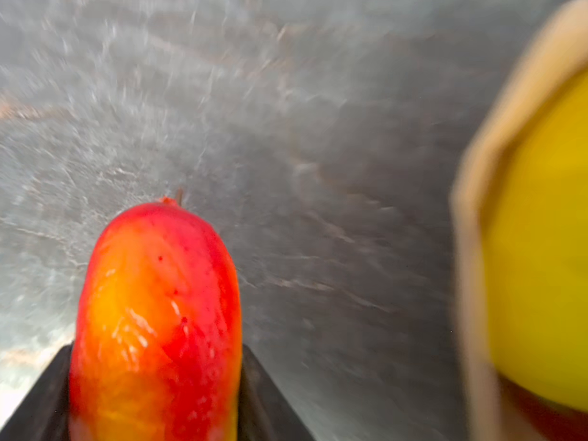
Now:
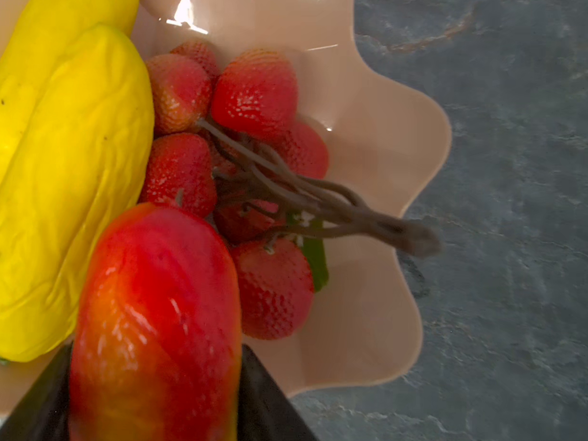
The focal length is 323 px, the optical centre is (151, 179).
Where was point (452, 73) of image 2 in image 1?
out of view
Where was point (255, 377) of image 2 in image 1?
on the gripper
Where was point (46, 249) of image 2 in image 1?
out of view
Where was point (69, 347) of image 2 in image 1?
on the gripper
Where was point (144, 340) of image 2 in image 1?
moved
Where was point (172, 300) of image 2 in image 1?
moved
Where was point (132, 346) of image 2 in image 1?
moved
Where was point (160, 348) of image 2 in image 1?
moved
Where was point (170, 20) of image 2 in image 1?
out of view
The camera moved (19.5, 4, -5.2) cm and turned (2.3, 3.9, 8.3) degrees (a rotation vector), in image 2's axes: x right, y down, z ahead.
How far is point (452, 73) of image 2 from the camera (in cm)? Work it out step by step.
In image 1: out of view, so can't triangulate
Depth ~ 23.4 cm
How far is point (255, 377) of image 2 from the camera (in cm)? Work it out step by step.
In image 1: it moves with the camera, so can't triangulate
Depth ~ 7.6 cm
